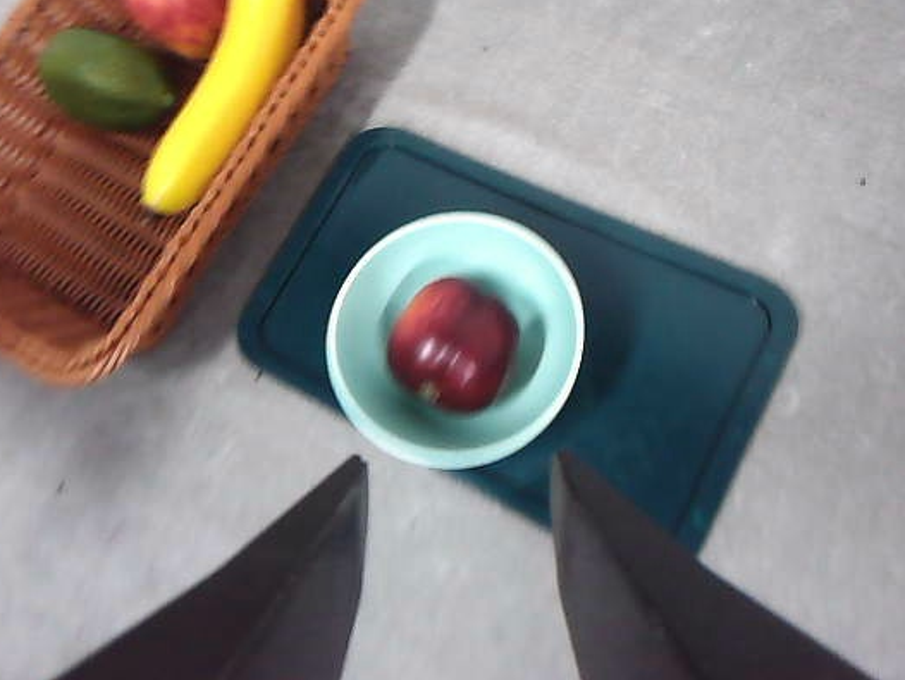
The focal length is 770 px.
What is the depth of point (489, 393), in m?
0.37
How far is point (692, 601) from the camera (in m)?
0.08
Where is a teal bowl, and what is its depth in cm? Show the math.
Position in the image: (546, 370)
Opposite edges: (397, 457), (514, 223)
Size in the image = sqrt((514 - 397)^2 + (457 - 223)^2) = 262 px
Real size ≈ 12.2 cm
Distance from the camera = focal length * real size / size in the image = 770 * 12.2 / 262 = 35.9 cm
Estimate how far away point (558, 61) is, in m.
0.46
